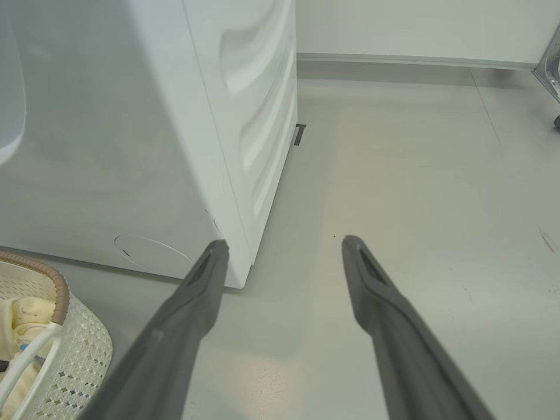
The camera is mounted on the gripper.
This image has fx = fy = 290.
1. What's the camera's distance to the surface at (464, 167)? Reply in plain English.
Somewhere near 538 millimetres.
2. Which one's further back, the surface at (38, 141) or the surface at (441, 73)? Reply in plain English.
That's the surface at (441, 73).
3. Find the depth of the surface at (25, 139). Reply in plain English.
The depth is 220 millimetres.
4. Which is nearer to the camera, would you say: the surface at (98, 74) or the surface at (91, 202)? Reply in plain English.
Pretty sure it's the surface at (98, 74).
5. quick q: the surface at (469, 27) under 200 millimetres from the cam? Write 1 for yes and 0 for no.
0
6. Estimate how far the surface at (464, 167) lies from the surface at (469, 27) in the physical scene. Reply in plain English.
Approximately 340 millimetres.
